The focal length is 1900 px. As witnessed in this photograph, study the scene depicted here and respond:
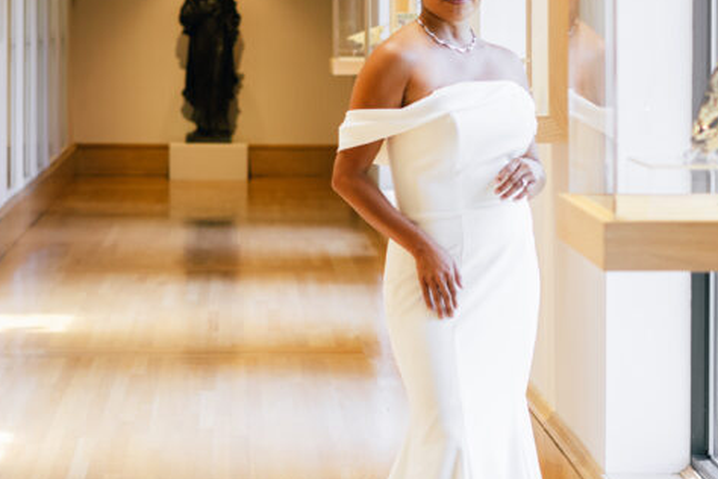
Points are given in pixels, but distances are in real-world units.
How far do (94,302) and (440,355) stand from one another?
6701 mm

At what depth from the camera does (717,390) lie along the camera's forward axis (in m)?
5.31

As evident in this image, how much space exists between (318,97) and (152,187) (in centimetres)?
236

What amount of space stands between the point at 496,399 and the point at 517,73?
28.7 inches

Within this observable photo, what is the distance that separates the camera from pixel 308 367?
8608 mm

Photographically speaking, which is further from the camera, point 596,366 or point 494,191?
point 596,366

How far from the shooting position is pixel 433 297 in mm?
4055

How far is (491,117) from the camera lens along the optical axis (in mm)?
4093

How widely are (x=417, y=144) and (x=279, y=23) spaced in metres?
16.0

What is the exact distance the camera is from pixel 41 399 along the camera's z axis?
7759 mm

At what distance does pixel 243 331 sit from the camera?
380 inches

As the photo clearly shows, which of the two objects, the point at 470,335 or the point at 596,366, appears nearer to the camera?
the point at 470,335

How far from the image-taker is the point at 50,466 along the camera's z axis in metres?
6.55

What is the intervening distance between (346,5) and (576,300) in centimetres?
404

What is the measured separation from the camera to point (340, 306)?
10.5 meters

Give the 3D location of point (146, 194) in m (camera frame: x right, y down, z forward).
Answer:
(-1.98, -0.41, 17.54)

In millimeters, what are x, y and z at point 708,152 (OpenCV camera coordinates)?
(570, -143, 3138)

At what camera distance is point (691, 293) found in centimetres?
528

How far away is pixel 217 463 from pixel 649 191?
148 inches

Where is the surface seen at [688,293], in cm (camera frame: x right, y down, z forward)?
(90, 15, 527)
